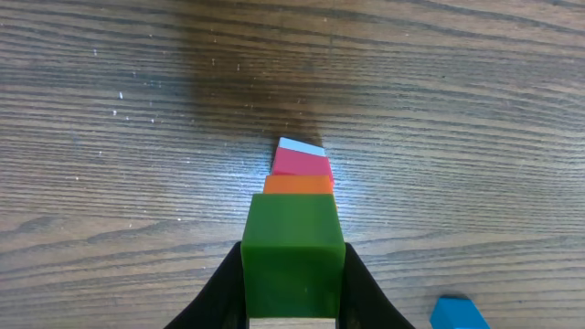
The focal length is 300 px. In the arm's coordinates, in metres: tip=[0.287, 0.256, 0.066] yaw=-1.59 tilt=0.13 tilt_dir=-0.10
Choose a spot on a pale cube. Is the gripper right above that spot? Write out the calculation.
Pale cube: at (301, 146)
Where the gripper would land: (292, 259)
Gap right in the picture ~ 0.005 m
Gap up in the picture ~ 0.016 m
Picture right, in the arm's axes = (cos(yaw), sin(yaw)) = (cos(-1.59), sin(-1.59)) = (-0.019, -1.000)
Picture up, in the arm's axes = (-sin(yaw), cos(yaw)) = (1.000, -0.019)
Move = gap right * picture right + gap up * picture up = 0.005 * (-0.019, -1.000) + 0.016 * (1.000, -0.019) = (0.016, -0.005) m
New position = tip + move = (0.287, 0.256) + (0.016, -0.005) = (0.303, 0.251) m
Length of the move = sqrt(0.016**2 + (-0.005)**2) = 0.017 m
Lined up (within 0.02 m)? 0.017 < 0.02, so yes
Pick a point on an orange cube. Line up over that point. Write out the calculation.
Orange cube: at (299, 185)
Where the gripper would land: (292, 259)
Gap right in the picture ~ 0.003 m
Gap up in the picture ~ 0.016 m
Picture right, in the arm's axes = (cos(yaw), sin(yaw)) = (cos(-1.59), sin(-1.59)) = (-0.019, -1.000)
Picture up, in the arm's axes = (-sin(yaw), cos(yaw)) = (1.000, -0.019)
Move = gap right * picture right + gap up * picture up = 0.003 * (-0.019, -1.000) + 0.016 * (1.000, -0.019) = (0.016, -0.003) m
New position = tip + move = (0.287, 0.256) + (0.016, -0.003) = (0.303, 0.253) m
Length of the move = sqrt(0.016**2 + (-0.003)**2) = 0.016 m
Lined up before moving (within 0.02 m)? 0.016 < 0.02, so yes
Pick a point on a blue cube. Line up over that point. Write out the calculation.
Blue cube: at (457, 313)
Where the gripper would land: (292, 259)
Gap right in the picture ~ 0.118 m
Gap up in the picture ~ -0.105 m
Picture right, in the arm's axes = (cos(yaw), sin(yaw)) = (cos(-1.59), sin(-1.59)) = (-0.019, -1.000)
Picture up, in the arm's axes = (-sin(yaw), cos(yaw)) = (1.000, -0.019)
Move = gap right * picture right + gap up * picture up = 0.118 * (-0.019, -1.000) + (-0.105) * (1.000, -0.019) = (-0.107, -0.116) m
New position = tip + move = (0.287, 0.256) + (-0.107, -0.116) = (0.180, 0.140) m
Length of the move = sqrt((-0.107)**2 + (-0.116)**2) = 0.158 m
Lined up before moving (within 0.02 m)? 0.158 >= 0.02, so no
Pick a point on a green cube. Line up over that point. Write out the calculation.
Green cube: at (292, 232)
Where the gripper would land: (292, 259)
Gap right in the picture ~ 0.000 m
Gap up in the picture ~ 0.017 m
Picture right, in the arm's axes = (cos(yaw), sin(yaw)) = (cos(-1.59), sin(-1.59)) = (-0.019, -1.000)
Picture up, in the arm's axes = (-sin(yaw), cos(yaw)) = (1.000, -0.019)
Move = gap right * picture right + gap up * picture up = 0.000 * (-0.019, -1.000) + 0.017 * (1.000, -0.019) = (0.017, 0.000) m
New position = tip + move = (0.287, 0.256) + (0.017, 0.000) = (0.304, 0.256) m
Length of the move = sqrt(0.017**2 + 0.000**2) = 0.017 m
Lined up before moving (within 0.02 m)? 0.017 < 0.02, so yes
